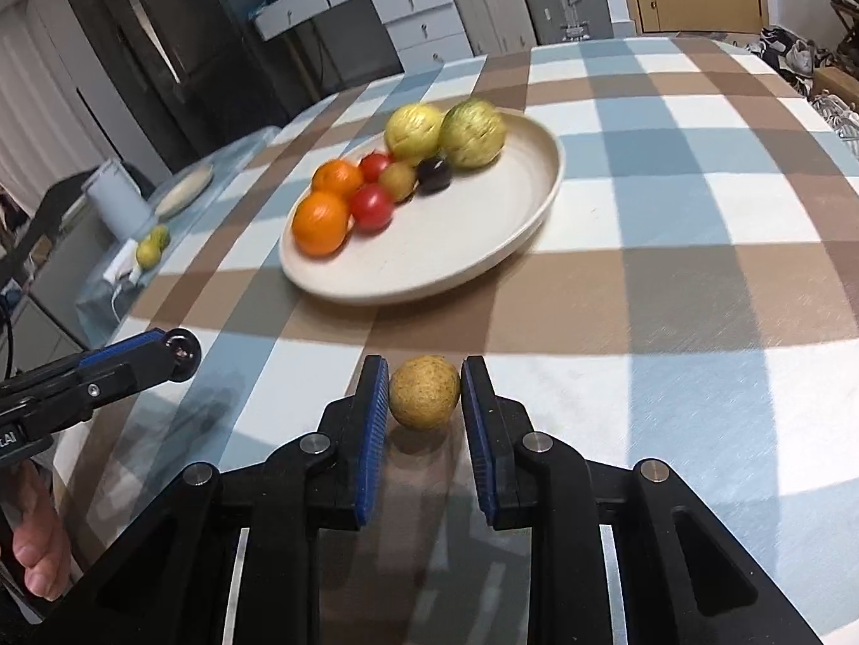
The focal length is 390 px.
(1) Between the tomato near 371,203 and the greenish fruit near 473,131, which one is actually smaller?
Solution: the tomato
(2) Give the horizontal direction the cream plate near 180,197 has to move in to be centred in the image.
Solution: right
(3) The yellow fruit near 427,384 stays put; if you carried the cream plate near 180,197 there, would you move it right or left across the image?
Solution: right
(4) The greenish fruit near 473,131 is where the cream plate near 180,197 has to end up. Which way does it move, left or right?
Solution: right
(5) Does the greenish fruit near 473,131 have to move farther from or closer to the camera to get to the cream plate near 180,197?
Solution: farther
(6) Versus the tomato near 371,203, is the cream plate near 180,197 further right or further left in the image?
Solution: left
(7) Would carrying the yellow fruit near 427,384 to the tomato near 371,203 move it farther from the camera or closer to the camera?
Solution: farther
